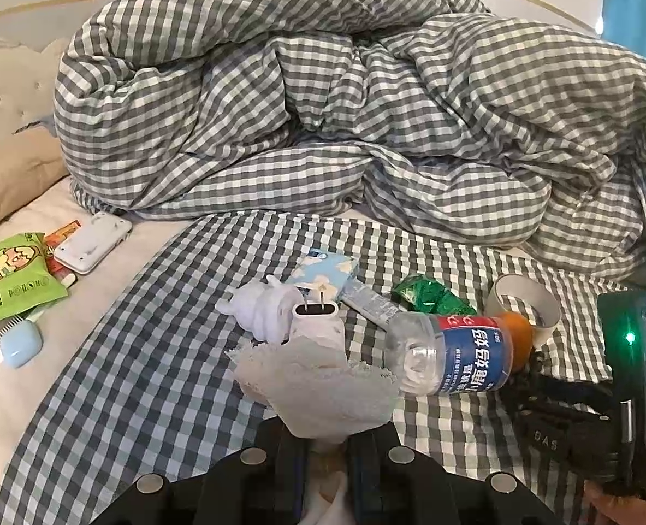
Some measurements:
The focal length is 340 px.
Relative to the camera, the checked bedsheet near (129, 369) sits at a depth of 22.0 centimeters.
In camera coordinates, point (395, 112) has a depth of 37.4 centimeters.
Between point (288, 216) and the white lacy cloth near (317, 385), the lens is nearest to the white lacy cloth near (317, 385).
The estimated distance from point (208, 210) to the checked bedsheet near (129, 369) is 23.2 centimeters.
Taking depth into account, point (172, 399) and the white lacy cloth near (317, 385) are 17.3 centimeters apart.
